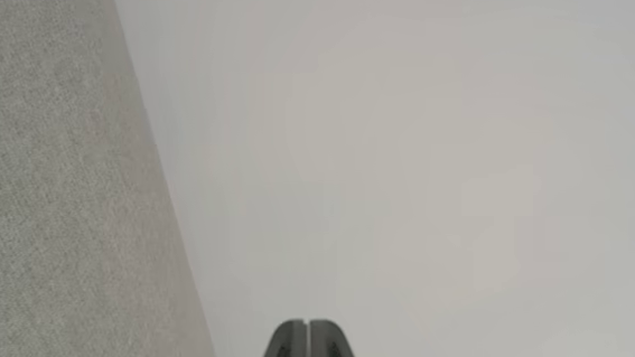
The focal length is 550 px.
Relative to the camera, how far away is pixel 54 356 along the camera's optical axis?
224mm

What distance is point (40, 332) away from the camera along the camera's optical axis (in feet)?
0.715

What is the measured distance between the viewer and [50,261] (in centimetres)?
23.3

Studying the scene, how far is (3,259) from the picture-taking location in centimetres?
20.4

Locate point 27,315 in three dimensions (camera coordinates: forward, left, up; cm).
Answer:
(21.3, 11.6, -5.4)

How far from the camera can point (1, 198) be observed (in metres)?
0.208

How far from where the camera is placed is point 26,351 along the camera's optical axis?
20.8 cm

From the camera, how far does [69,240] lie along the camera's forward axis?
0.251 meters

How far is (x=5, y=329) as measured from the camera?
199 millimetres

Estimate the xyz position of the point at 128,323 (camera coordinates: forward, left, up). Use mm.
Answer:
(295, 104, -80)

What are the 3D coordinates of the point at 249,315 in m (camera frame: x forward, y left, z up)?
(0.673, 0.085, -0.171)

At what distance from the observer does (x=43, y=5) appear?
0.262 meters
